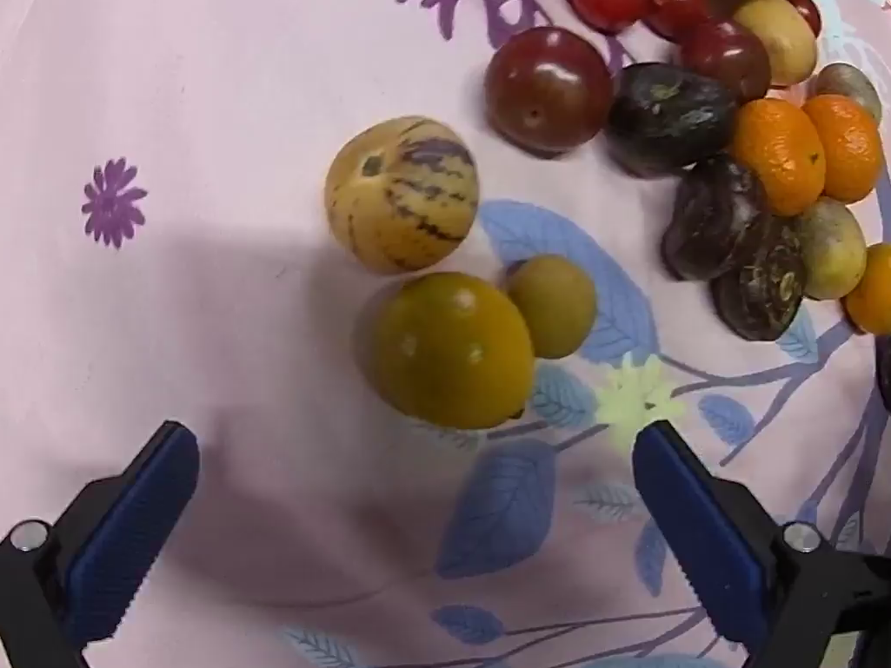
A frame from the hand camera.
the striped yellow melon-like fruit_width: 0.040 metres.
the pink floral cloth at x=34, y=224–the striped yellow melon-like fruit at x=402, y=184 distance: 0.122 metres.
